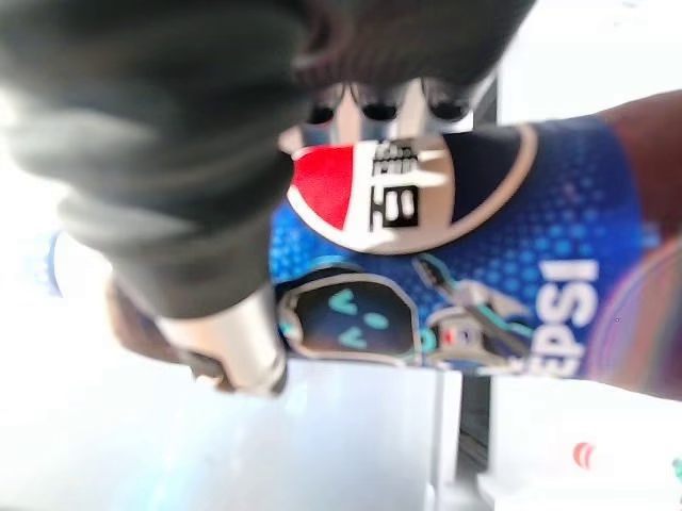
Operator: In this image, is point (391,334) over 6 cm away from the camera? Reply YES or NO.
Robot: YES.
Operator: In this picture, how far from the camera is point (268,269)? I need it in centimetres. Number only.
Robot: 7
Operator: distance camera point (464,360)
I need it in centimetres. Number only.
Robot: 8
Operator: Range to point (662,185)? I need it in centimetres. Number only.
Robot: 6
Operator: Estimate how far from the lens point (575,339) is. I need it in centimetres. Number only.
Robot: 7
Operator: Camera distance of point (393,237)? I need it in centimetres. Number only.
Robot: 8
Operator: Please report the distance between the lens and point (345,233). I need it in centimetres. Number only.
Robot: 8
